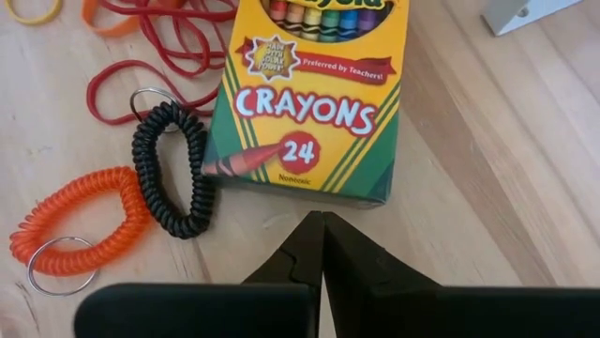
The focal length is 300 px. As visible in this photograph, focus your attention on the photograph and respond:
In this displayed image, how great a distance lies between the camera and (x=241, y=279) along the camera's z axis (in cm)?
13.7

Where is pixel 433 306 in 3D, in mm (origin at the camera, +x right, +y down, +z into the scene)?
(16, 16, 35)

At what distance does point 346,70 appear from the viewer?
0.396 feet

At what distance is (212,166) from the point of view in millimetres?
117

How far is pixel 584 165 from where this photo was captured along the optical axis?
144mm

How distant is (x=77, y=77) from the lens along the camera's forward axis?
0.155 meters

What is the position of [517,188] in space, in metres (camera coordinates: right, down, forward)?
(0.104, 0.008, 0.142)

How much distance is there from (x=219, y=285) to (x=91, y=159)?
14.5 cm

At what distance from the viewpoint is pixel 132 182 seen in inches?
5.49

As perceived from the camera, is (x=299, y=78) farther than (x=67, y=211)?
No

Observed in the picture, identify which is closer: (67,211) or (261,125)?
(261,125)

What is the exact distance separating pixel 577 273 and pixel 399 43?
129 millimetres

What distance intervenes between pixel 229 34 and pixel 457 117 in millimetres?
123

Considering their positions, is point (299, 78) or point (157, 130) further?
point (157, 130)

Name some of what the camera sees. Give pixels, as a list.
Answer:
- orange coil band (80, 221)
- black coil band (173, 174)

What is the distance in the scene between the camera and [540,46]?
15.5 cm

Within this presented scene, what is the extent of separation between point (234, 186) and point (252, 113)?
0.036 meters

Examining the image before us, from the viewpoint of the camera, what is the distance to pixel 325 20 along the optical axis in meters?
0.125
